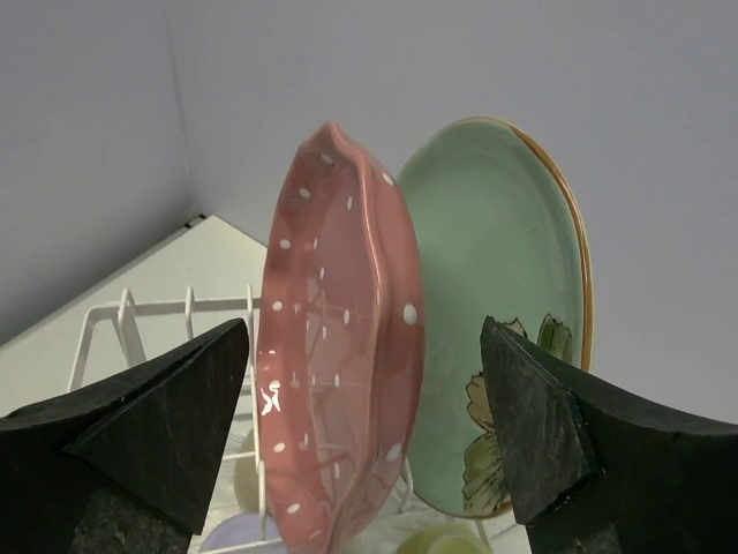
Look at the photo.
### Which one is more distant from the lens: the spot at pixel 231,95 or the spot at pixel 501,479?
the spot at pixel 231,95

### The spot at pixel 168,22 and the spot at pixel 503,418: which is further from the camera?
the spot at pixel 168,22

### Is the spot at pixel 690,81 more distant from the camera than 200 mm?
yes

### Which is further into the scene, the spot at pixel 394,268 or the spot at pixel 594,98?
the spot at pixel 594,98

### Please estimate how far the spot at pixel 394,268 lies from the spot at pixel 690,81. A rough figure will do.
about 298 mm

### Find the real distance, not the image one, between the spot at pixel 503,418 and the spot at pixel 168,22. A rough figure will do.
about 599 mm

